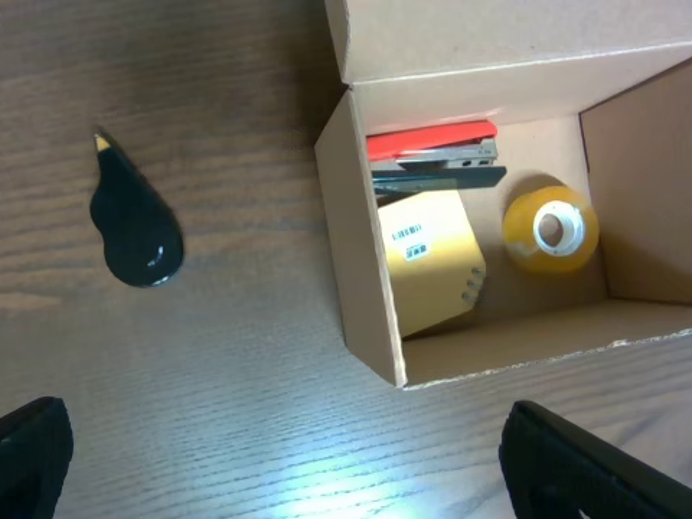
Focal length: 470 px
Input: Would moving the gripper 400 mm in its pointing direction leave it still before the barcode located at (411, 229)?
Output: No
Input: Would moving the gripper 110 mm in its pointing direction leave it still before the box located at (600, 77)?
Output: Yes
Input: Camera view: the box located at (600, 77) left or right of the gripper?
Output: right
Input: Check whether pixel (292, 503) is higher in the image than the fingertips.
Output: No
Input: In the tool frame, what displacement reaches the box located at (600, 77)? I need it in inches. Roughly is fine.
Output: right: 7, up: 2 and forward: 8
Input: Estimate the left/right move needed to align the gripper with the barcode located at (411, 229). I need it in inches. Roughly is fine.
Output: right: 3
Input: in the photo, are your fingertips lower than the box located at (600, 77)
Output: Yes
